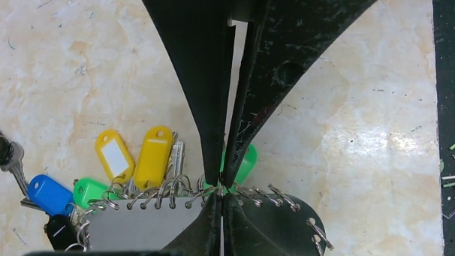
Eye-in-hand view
**Question:** Which of the two gets the smaller horizontal pixel coordinate, the yellow key seen at (152, 163) or the blue key seen at (50, 195)?
**Answer:** the blue key

**Question:** Moving from the yellow key seen at (152, 163) to the blue key seen at (50, 195), does the horizontal pixel coordinate increase?
**Answer:** no

**Question:** If I draw an arrow from the tiny green plastic-headed key seen at (87, 189) to the gripper, does it point left or right?
**Answer:** right

